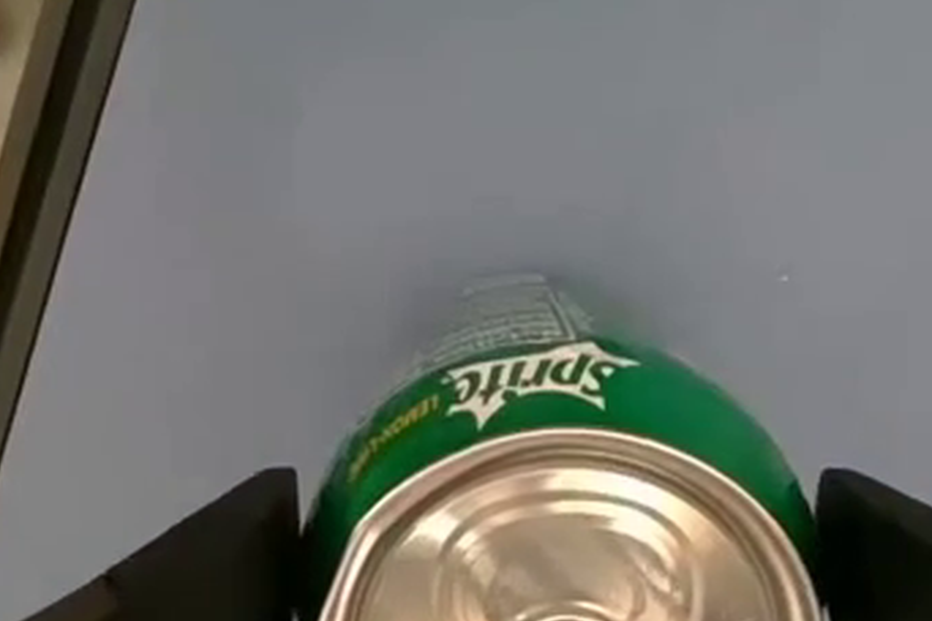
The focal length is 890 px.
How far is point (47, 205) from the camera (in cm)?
19.6
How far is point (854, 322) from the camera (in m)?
0.196
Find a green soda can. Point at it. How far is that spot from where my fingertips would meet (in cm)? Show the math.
Where the fingertips would meet: pixel (567, 513), depth ≈ 10.9 cm
Green soda can: pixel (560, 603), depth ≈ 9.0 cm
Forward = object depth − fingertip depth = 9.0 − 10.9 = -1.9 cm
Right of the fingertips ≈ -0.3 cm
Down from the fingertips ≈ 0.6 cm
Straight-line distance = √(forward² + right² + down²) = √((-1.9)² + (-0.3)² + 0.6²) = 2.0 cm
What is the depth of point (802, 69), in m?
0.188
